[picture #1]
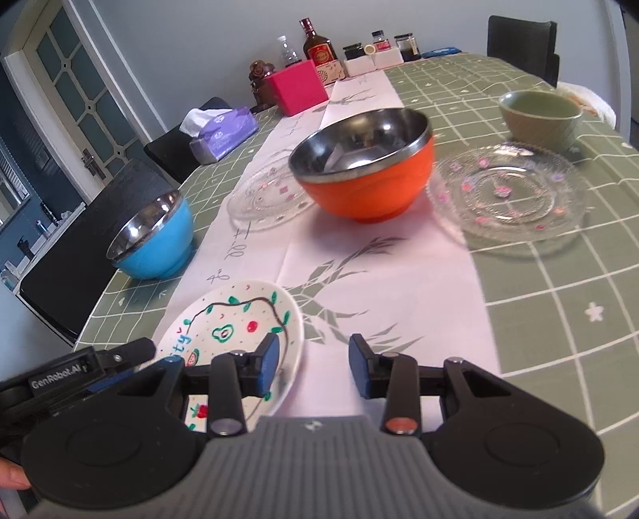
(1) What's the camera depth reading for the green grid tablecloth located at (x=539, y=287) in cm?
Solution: About 15.2 centimeters.
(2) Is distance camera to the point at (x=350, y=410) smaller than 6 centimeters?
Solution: No.
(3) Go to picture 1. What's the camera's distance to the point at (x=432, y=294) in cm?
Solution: About 18.6 centimeters.
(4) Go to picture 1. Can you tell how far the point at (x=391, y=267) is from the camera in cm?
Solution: About 21.7 centimeters.
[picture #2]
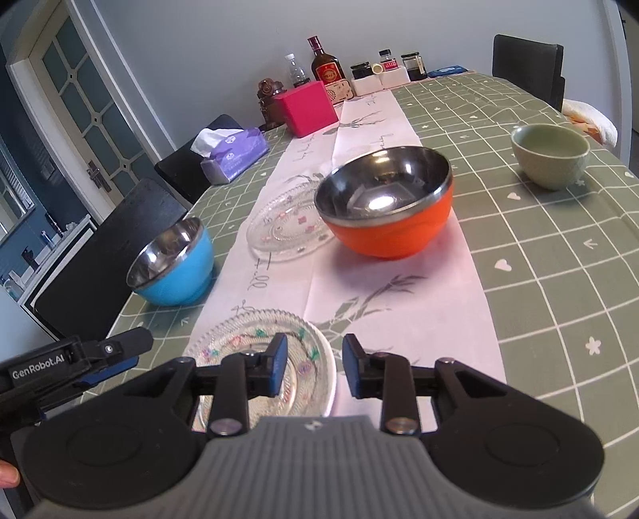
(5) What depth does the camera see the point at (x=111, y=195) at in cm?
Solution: About 163.2 centimeters.
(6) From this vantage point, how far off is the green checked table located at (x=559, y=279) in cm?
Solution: About 18.1 centimeters.
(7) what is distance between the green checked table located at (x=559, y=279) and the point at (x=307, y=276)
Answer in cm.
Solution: About 24.1 centimeters.
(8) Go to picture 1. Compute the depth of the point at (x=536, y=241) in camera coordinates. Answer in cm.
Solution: About 17.4 centimeters.
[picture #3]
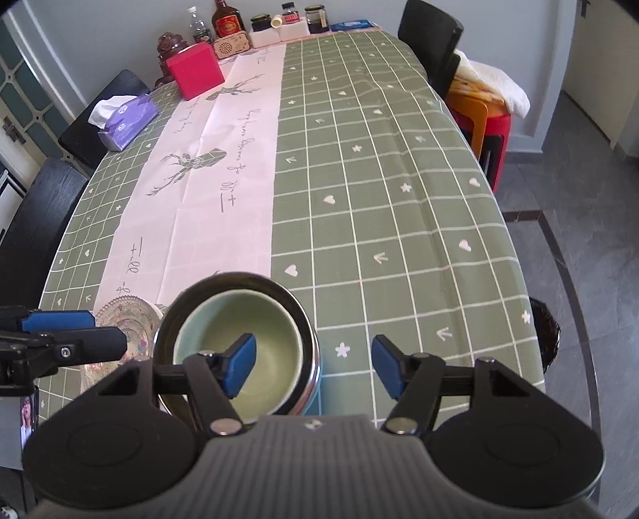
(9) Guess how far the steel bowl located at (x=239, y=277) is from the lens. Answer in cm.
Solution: About 22.5 centimeters.
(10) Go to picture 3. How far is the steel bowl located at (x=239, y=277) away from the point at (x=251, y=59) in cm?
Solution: About 80.8 centimeters.
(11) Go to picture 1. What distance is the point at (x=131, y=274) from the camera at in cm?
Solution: About 32.1 centimeters.
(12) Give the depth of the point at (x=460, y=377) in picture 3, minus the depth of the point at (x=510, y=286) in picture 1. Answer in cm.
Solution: -8.3 centimeters.
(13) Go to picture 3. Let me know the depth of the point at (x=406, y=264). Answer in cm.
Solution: About 31.2 centimeters.
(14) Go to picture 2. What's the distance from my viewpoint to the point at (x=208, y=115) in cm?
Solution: About 107.5 centimeters.
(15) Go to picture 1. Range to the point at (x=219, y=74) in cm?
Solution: About 94.1 centimeters.
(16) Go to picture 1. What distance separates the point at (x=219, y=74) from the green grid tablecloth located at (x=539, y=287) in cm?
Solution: About 121.7 centimeters.
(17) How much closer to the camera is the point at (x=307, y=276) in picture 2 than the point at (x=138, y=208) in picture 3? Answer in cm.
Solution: 14.6 centimeters.
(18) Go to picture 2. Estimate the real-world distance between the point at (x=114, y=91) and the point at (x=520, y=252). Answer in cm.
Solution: About 157.9 centimeters.
